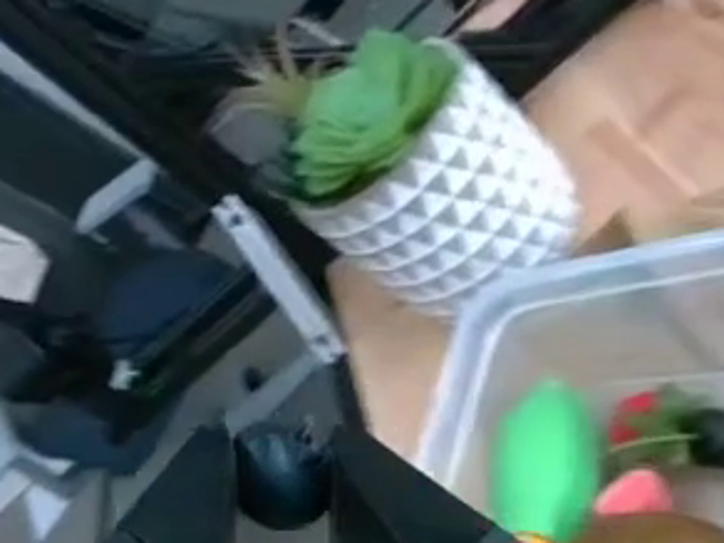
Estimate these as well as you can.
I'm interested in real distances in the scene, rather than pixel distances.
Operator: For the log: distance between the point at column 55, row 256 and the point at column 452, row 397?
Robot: 150.6 cm.
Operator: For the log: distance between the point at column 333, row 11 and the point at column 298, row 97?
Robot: 54.4 cm.
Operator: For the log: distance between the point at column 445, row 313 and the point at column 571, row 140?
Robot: 14.8 cm.
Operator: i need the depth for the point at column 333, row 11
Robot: 98.1 cm.
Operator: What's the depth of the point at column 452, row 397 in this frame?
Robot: 39.7 cm.
